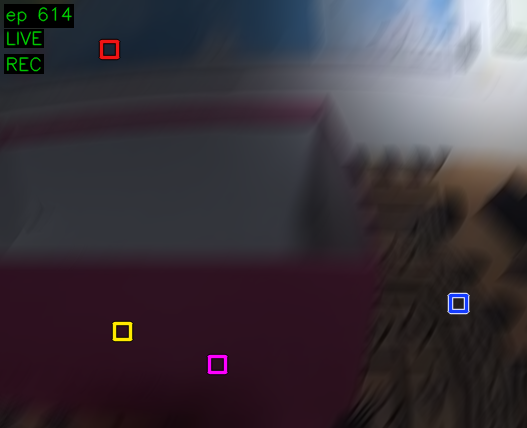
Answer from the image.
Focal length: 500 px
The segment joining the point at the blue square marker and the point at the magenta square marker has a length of 216 millimetres.
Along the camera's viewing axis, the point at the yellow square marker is 216 millimetres out.
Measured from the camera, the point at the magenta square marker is 223 millimetres away.
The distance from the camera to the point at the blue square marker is 355 millimetres.
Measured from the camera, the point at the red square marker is 438 millimetres away.
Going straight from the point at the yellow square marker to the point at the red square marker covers 314 millimetres.
